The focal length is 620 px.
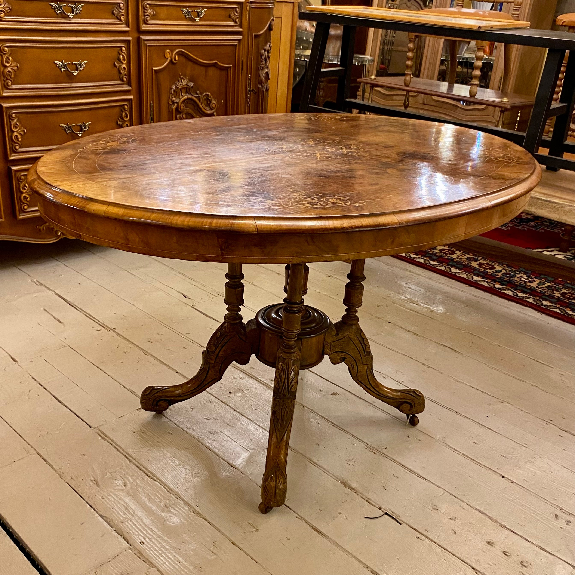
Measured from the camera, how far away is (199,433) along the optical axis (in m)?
1.65

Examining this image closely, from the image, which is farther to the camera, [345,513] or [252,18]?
[252,18]

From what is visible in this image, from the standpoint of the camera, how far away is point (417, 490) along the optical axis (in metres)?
1.49

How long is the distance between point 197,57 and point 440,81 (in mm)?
2770

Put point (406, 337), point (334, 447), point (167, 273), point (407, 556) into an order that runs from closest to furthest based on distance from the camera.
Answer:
point (407, 556), point (334, 447), point (406, 337), point (167, 273)

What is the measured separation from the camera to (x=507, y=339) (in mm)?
2258

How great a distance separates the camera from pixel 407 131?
175 cm

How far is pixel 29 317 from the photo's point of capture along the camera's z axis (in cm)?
219

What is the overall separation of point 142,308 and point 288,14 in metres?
2.39

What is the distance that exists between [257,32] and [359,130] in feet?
5.11

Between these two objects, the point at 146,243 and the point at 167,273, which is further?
the point at 167,273

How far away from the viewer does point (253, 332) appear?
1561 mm

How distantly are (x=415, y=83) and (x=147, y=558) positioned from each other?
367 centimetres

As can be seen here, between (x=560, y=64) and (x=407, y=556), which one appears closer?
(x=407, y=556)

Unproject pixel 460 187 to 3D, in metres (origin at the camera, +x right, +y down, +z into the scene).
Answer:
(0.34, -0.19, 1.20)

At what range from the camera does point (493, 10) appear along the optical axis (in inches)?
198

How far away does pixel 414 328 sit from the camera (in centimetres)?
228

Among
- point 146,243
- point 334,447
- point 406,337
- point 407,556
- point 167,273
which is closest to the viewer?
point 146,243

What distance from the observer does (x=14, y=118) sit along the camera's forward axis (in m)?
2.30

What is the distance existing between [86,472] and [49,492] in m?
0.10

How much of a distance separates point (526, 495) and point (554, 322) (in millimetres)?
1088

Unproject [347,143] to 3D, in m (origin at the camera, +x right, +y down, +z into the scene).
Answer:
(0.15, -0.37, 1.58)

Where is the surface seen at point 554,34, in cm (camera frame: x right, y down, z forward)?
(105, -99, 243)
